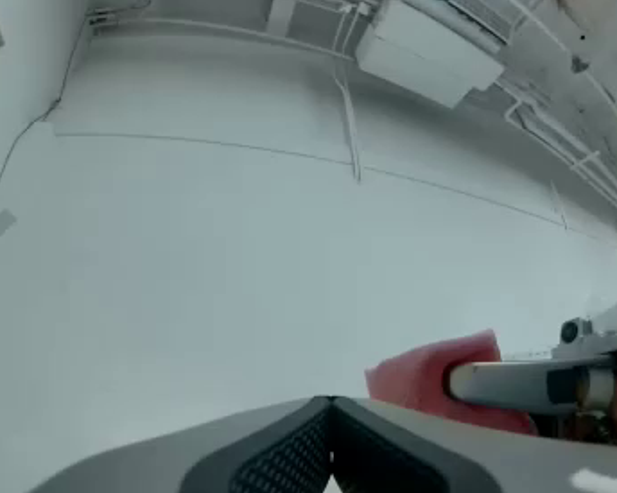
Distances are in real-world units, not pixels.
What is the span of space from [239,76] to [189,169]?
794 millimetres

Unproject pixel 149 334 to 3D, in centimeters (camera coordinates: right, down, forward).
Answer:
(-59.4, 31.9, 90.4)

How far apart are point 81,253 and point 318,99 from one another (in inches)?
61.13

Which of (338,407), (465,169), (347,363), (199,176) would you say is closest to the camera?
(338,407)

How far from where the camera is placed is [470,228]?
158.3 cm

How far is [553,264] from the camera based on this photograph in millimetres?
1764

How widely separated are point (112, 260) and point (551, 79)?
138.07 inches

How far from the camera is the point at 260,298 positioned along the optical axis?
42.15 inches

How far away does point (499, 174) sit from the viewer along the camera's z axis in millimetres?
1971

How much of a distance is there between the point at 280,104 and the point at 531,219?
2.189 meters

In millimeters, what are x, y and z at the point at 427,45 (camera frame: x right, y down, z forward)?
(731, -1292, 1410)

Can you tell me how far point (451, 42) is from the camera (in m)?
1.358

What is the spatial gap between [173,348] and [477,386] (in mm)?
1027

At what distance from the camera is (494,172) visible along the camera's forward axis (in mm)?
1946

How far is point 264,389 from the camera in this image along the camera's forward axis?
93.1 centimetres

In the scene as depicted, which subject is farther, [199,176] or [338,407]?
[199,176]

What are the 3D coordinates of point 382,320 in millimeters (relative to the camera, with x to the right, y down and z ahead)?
(337, 335, 1168)

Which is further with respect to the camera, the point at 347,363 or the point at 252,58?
the point at 252,58

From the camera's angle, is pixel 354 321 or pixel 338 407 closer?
pixel 338 407

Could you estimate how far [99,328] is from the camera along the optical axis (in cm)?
85.5

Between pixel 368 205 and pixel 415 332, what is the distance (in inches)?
27.44

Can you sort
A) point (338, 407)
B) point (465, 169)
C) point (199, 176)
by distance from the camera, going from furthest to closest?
1. point (465, 169)
2. point (199, 176)
3. point (338, 407)

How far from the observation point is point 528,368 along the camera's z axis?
0.378ft
